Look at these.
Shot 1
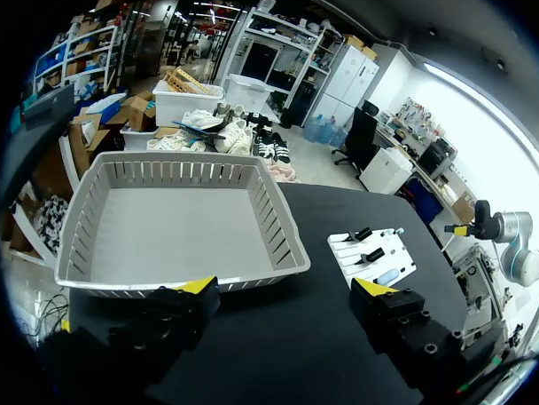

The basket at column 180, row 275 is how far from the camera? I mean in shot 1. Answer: Measured from the camera, the basket at column 180, row 275 is 240 mm away.
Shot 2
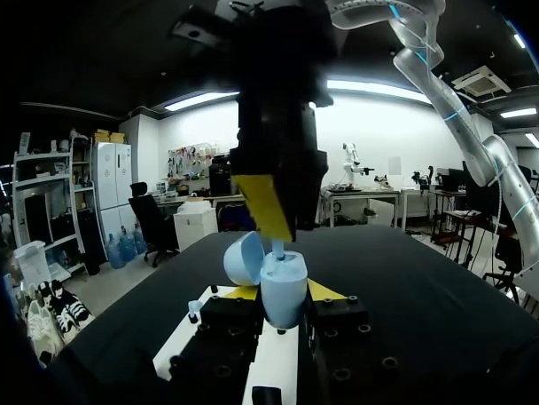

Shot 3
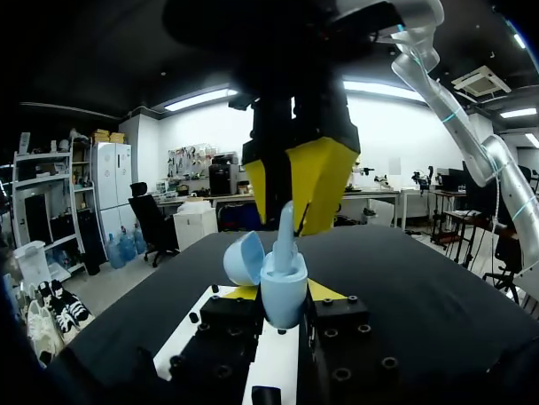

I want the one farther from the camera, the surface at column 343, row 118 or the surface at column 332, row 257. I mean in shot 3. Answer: From the camera's viewpoint, the farther of the surface at column 343, row 118 and the surface at column 332, row 257 is the surface at column 332, row 257.
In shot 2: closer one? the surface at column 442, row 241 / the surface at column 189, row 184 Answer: Between the surface at column 442, row 241 and the surface at column 189, row 184, the one closer to the camera is the surface at column 442, row 241.
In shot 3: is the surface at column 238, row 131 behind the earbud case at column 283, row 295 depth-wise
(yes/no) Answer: yes
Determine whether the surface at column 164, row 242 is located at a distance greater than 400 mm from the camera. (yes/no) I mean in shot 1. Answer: no
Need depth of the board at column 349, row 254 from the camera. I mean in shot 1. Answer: Along the camera's viewing axis, the board at column 349, row 254 is 365 mm out.
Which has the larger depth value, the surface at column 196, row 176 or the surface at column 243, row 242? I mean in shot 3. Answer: Of the surface at column 196, row 176 and the surface at column 243, row 242, the more remote from the camera is the surface at column 196, row 176.
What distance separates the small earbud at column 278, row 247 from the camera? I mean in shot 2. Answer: The small earbud at column 278, row 247 appears at a camera distance of 100 mm.
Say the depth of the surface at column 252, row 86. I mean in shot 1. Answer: The camera is separated from the surface at column 252, row 86 by 1148 mm.
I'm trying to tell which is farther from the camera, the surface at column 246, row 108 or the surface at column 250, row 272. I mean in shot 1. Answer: Of the surface at column 246, row 108 and the surface at column 250, row 272, the camera is farther from the surface at column 246, row 108.
